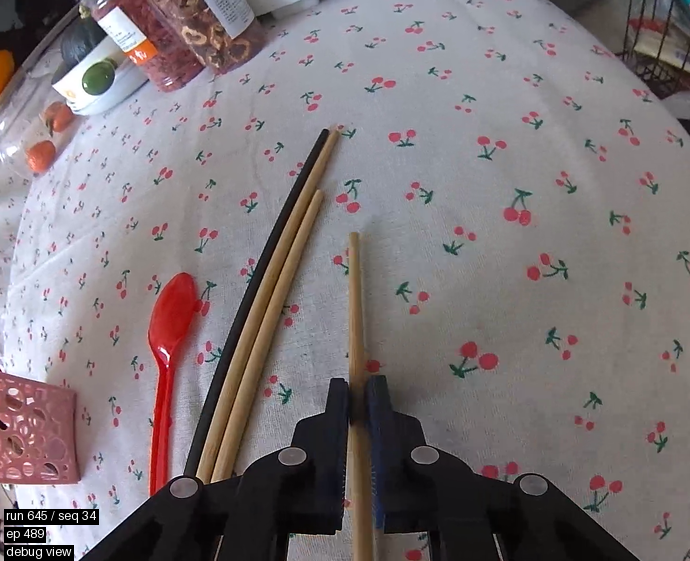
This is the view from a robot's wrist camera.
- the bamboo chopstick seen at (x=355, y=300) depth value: 13.5 centimetres
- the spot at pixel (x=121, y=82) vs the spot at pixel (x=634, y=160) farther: the spot at pixel (x=121, y=82)
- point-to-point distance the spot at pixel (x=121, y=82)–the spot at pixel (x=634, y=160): 40.1 centimetres
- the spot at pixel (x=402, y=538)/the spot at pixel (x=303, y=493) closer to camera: the spot at pixel (x=303, y=493)
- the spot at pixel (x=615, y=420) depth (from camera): 9.1 centimetres
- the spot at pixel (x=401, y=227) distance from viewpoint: 14.4 centimetres
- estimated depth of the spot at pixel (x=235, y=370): 13.9 centimetres
